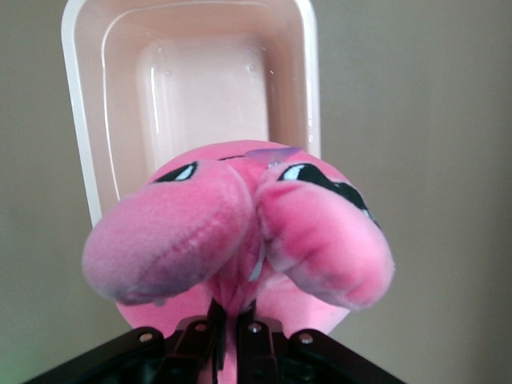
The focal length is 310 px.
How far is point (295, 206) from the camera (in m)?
0.12
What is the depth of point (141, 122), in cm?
42.3
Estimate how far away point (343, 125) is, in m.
0.43
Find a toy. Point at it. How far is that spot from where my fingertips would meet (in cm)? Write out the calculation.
Where the fingertips would meet: at (237, 305), depth ≈ 16.4 cm
Toy: at (237, 223), depth ≈ 11.9 cm
Forward = object depth - fingertip depth = 11.9 - 16.4 = -4.5 cm
Right of the fingertips ≈ 0.3 cm
Down from the fingertips ≈ -4.8 cm
Total distance = √(forward² + right² + down²) = √((-4.5)² + 0.3² + (-4.8)²) = 6.6 cm
